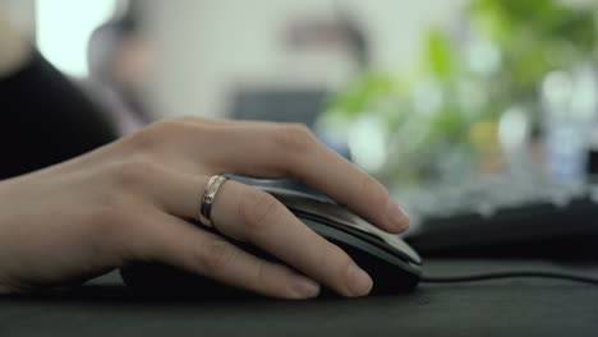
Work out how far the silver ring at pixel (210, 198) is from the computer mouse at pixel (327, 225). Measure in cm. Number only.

4.5

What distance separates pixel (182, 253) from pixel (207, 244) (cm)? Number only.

1.0

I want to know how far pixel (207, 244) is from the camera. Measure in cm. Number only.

40.2

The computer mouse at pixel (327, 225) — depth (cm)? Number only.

41.5

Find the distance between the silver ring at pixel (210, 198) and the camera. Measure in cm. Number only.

40.7

